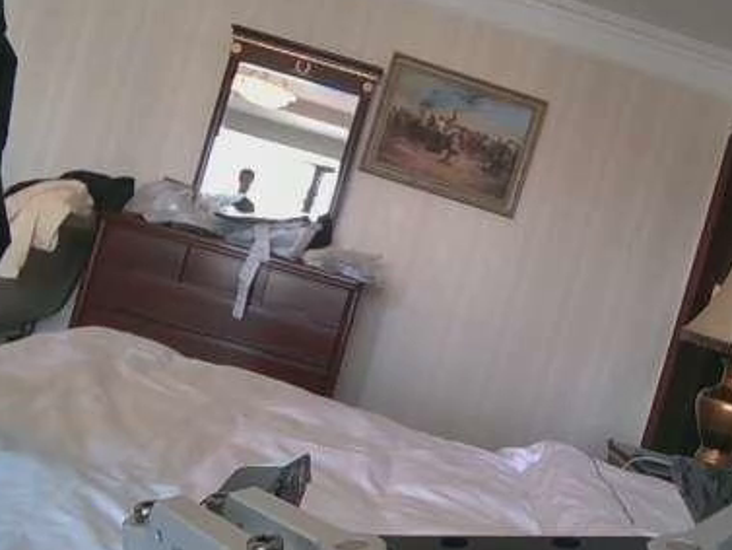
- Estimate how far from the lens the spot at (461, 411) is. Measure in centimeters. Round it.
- Approximately 383 cm.
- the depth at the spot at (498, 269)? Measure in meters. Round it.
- Approximately 3.82 m.
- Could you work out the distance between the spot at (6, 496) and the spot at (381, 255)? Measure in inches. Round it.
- Approximately 120 in.
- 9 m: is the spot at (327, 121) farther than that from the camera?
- No.
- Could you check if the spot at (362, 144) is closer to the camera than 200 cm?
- No.
